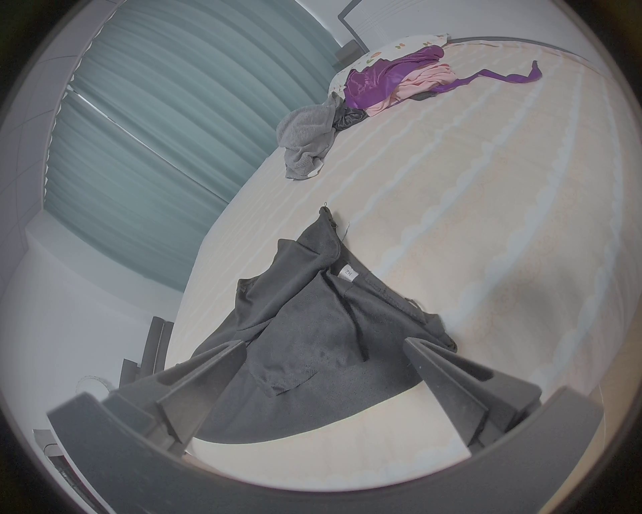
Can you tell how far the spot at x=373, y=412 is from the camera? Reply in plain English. The distance between the lens and the spot at x=373, y=412 is 96 millimetres.
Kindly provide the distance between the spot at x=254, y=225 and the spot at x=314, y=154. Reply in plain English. The straight-line distance between the spot at x=254, y=225 and the spot at x=314, y=154 is 253 millimetres.
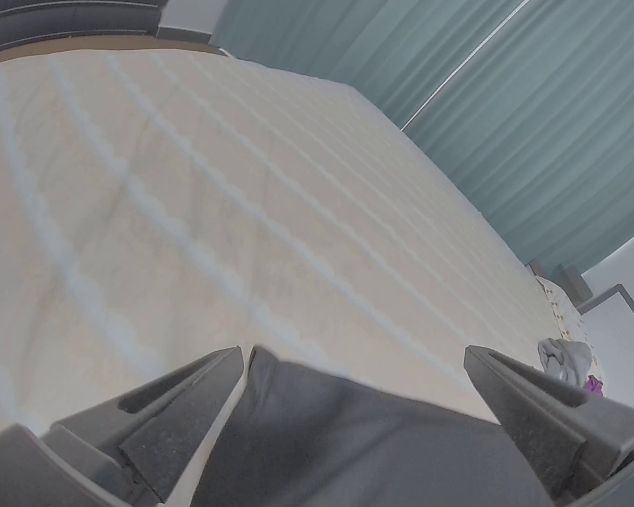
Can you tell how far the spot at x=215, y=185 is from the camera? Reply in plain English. The distance between the lens and the spot at x=215, y=185 is 225 millimetres.
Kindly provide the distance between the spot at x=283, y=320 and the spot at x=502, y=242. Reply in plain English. The straight-line distance between the spot at x=283, y=320 and the spot at x=502, y=242 is 1197 millimetres.
